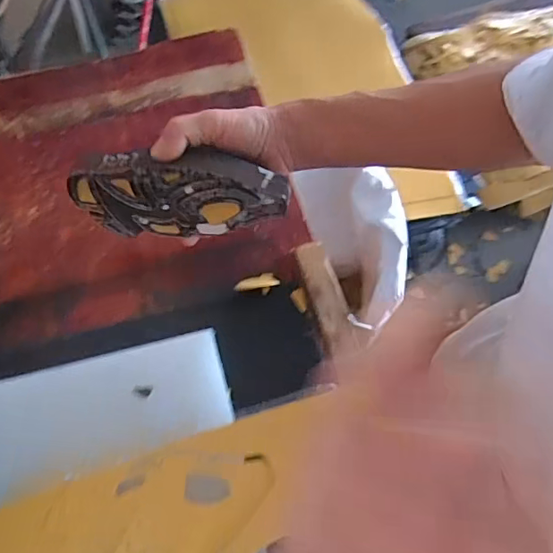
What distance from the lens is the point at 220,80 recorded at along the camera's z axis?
26.18 inches

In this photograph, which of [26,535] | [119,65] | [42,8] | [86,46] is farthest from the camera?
[86,46]

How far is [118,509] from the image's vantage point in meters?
0.447

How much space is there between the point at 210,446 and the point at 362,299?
927mm

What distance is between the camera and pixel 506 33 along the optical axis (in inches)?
66.21

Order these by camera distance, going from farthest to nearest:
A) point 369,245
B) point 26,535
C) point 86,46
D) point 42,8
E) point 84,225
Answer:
point 86,46 → point 42,8 → point 369,245 → point 84,225 → point 26,535

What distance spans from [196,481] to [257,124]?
12.71 inches

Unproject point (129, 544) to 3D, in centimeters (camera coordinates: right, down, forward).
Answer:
(-13.1, 23.6, 44.0)

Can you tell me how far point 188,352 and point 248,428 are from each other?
0.093 meters

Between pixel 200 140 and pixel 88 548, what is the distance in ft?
1.201

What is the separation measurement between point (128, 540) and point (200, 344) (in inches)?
7.28

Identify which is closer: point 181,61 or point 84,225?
point 84,225

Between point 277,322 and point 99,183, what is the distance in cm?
23.8

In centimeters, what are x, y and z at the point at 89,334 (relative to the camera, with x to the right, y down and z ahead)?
(-20.6, 6.3, 53.5)

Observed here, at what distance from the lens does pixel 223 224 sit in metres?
0.482

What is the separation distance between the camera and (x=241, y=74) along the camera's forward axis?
679mm

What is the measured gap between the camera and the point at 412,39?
1680 mm

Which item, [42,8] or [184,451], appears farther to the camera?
[42,8]

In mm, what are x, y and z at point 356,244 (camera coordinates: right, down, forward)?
(184, -77, 1254)

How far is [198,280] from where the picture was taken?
571 mm

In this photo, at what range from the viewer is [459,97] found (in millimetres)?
429

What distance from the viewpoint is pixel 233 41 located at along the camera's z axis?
27.27 inches

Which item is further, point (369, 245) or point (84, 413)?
point (369, 245)
